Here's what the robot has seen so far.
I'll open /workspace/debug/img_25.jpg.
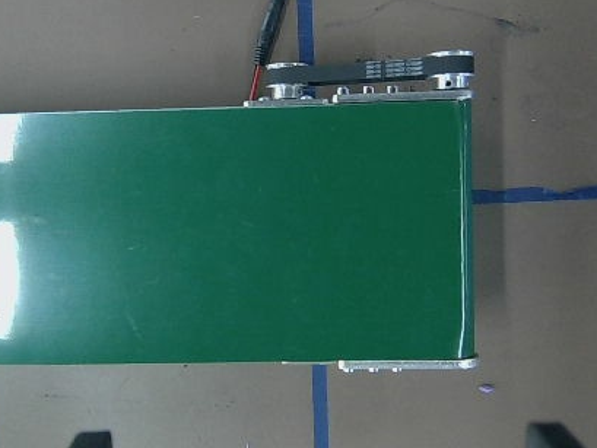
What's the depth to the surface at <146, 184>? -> 39.2 cm
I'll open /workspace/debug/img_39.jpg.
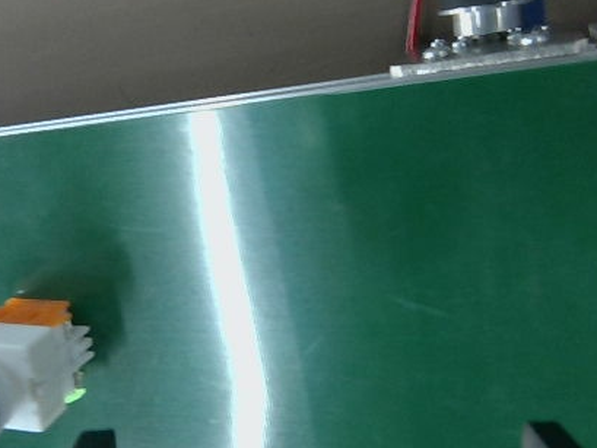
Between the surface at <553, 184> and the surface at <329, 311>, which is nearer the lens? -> the surface at <553, 184>
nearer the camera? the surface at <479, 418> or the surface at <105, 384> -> the surface at <479, 418>
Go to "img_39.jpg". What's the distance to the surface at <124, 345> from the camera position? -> 23.6 cm
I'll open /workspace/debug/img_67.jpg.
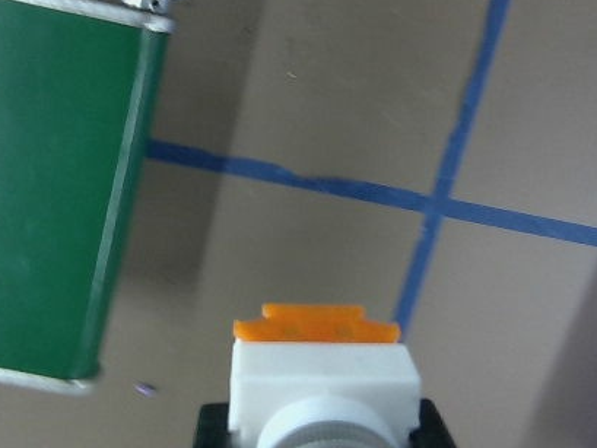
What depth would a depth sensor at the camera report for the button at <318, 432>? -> 14.2 cm
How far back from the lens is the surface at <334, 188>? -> 33.8 cm
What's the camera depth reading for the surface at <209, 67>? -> 31.3 cm
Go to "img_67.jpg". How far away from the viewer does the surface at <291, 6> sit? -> 30.8 cm
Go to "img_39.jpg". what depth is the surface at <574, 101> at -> 17.2 cm
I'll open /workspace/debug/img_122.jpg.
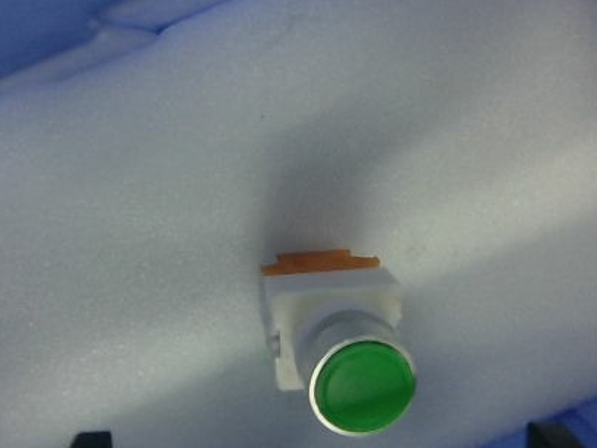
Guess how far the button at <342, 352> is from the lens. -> 18.7 cm
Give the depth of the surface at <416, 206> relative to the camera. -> 25.4 cm
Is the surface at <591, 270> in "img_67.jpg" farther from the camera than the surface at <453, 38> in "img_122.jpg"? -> yes
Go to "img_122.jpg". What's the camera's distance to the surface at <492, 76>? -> 24.4 cm
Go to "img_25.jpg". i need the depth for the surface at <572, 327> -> 47.3 cm
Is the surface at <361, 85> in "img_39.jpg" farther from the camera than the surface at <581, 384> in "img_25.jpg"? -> no
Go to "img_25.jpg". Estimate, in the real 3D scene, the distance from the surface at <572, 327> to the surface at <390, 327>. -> 15.4 cm
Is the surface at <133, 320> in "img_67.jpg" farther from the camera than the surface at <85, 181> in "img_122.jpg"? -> yes
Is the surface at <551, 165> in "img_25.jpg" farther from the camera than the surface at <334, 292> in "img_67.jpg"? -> yes
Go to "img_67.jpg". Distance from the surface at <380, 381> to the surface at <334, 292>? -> 20.5 cm
